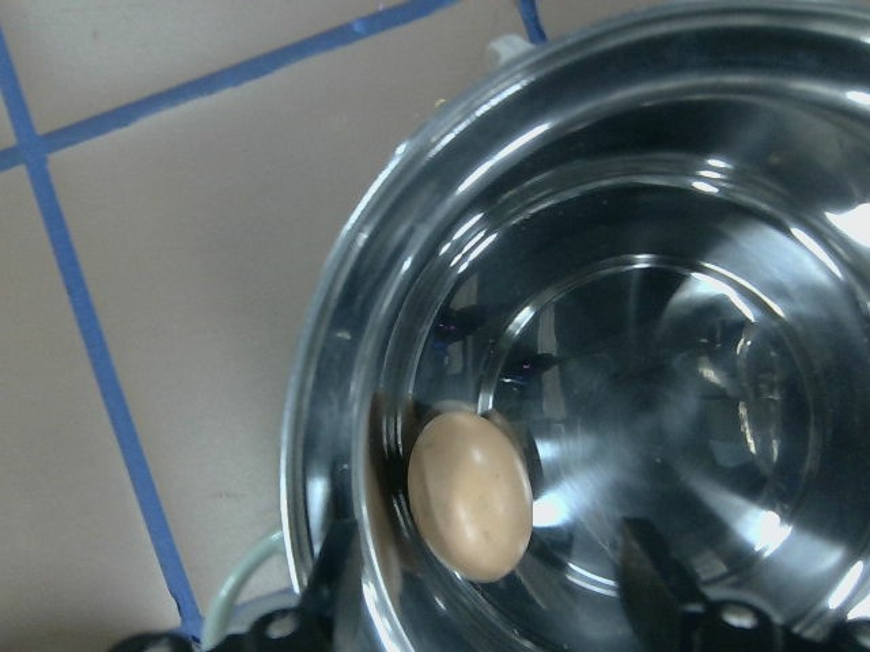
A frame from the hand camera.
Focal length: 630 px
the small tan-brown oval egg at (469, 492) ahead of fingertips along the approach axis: 5.3 centimetres
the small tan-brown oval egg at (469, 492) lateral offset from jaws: left by 0.2 centimetres
